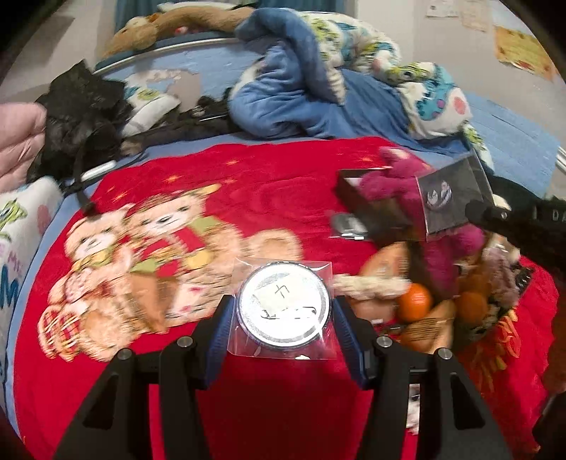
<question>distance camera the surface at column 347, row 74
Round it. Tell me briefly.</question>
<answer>It's roughly 65 cm from the lens.</answer>
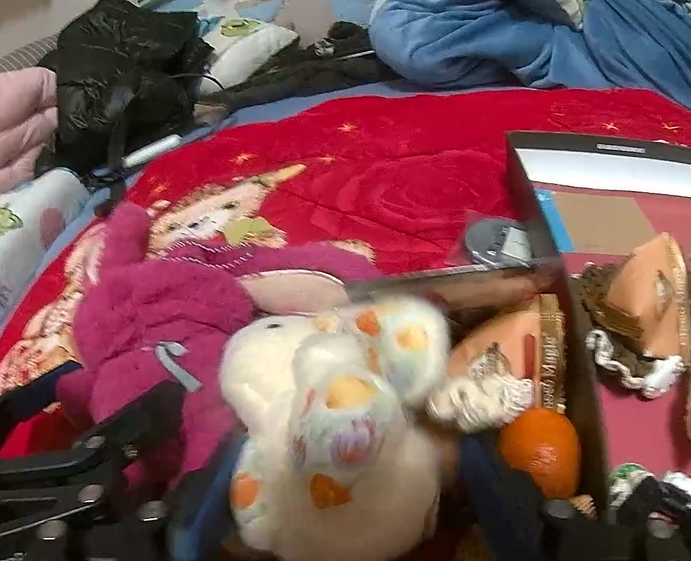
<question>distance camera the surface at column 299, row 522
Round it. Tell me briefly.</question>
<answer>It's roughly 8 cm from the lens.</answer>
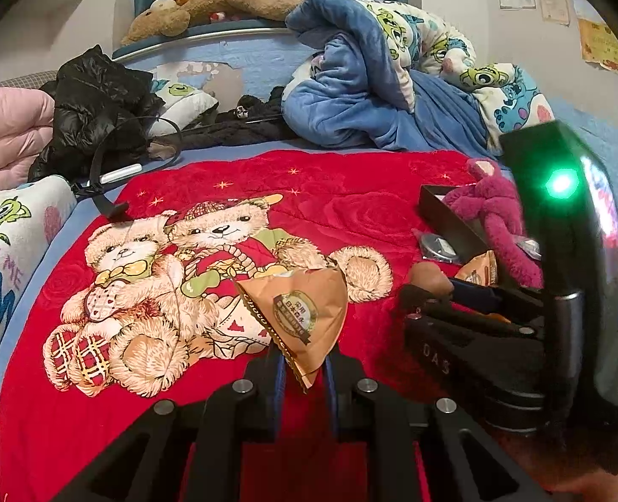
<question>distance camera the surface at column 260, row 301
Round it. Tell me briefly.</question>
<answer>It's roughly 10 cm from the lens.</answer>
